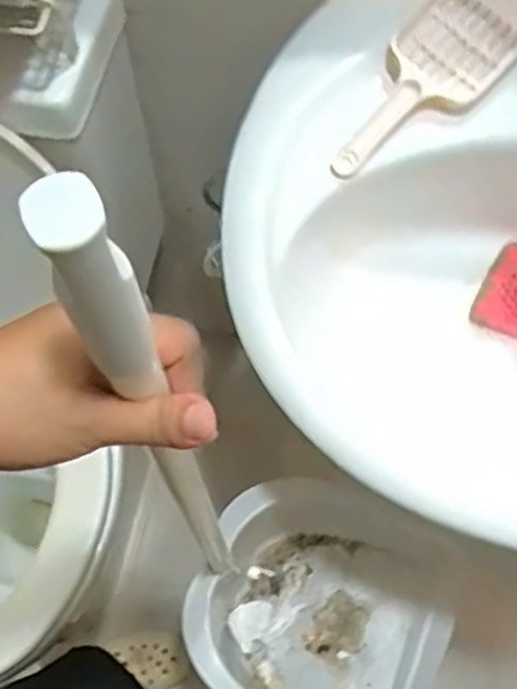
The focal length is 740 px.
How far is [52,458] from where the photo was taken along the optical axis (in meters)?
0.275

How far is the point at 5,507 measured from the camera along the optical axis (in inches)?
44.25

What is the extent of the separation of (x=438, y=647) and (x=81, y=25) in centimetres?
70.3

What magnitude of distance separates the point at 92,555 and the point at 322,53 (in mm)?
579

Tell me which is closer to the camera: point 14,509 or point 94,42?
point 94,42

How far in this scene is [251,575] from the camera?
820mm

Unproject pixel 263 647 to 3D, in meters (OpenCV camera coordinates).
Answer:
(0.006, 0.328, 0.779)

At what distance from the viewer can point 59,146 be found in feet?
2.304

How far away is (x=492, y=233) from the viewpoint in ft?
2.393

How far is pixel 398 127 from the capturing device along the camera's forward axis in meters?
0.621

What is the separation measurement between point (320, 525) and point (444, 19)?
0.517 metres

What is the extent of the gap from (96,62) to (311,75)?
0.641 ft

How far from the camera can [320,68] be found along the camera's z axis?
25.67 inches

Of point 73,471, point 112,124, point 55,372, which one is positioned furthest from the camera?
point 73,471

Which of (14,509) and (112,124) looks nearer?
(112,124)

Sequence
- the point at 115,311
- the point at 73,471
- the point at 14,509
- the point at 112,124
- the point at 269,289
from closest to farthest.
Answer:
the point at 115,311, the point at 269,289, the point at 112,124, the point at 73,471, the point at 14,509

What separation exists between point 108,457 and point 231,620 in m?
0.234

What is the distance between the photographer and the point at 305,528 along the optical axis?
2.740 ft

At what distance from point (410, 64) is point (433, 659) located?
0.581 metres

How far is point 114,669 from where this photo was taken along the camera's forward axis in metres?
1.010

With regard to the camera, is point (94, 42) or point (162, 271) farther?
point (162, 271)

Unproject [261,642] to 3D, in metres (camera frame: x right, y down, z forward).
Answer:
(0.004, 0.320, 0.774)

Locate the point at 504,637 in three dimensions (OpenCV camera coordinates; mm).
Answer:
(371, 442, 1106)
